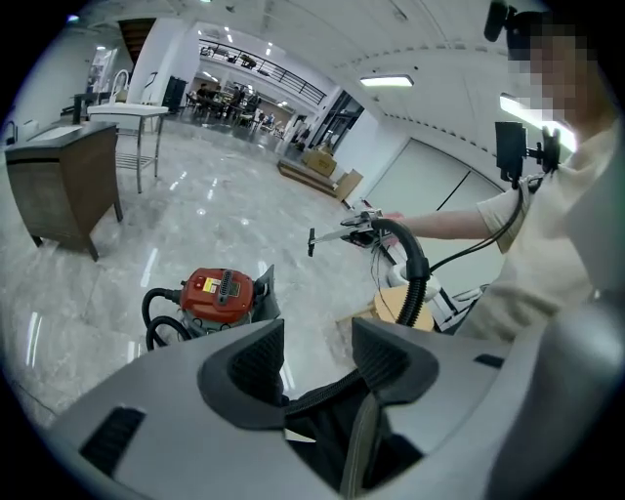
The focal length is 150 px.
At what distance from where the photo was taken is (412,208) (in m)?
2.85

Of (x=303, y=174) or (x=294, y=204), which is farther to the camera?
(x=303, y=174)

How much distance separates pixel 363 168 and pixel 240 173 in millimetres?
3370

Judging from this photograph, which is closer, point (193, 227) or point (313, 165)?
point (193, 227)

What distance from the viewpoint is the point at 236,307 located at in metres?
0.48

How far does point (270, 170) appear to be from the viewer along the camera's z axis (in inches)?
124.80

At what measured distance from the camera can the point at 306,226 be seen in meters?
2.14

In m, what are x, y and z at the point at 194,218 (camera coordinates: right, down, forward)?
(-1.128, -0.284, 1.143)

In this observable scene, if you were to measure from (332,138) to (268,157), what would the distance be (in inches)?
158.71

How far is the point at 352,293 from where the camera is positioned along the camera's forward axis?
1.60 meters

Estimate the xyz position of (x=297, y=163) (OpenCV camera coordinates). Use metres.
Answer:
(-0.517, -2.449, 3.887)

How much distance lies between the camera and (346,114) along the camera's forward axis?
5.16 m

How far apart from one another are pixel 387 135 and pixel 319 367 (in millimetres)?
5106

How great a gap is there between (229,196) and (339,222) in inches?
81.19

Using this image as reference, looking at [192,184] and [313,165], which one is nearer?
[192,184]

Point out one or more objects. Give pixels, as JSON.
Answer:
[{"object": "vacuum hose", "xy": [419, 277]}]

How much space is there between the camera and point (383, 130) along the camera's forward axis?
3396mm

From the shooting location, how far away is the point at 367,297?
5.590 ft
